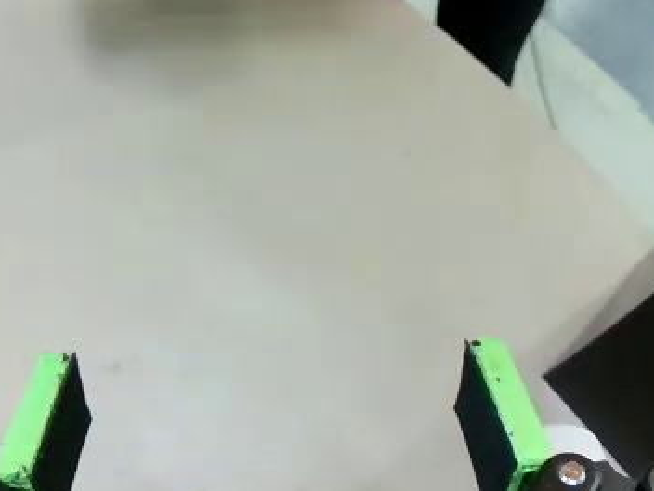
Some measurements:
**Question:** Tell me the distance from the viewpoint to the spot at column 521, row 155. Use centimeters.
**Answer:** 41.9 cm.

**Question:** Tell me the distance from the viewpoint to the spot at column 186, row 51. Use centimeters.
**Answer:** 42.3 cm.

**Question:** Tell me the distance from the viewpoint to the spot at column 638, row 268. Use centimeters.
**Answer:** 38.1 cm.

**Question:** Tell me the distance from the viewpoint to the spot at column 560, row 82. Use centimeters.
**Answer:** 163.4 cm.

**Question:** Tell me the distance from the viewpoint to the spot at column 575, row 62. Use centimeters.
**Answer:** 167.9 cm.

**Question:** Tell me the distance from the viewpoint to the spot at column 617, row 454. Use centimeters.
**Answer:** 33.9 cm.

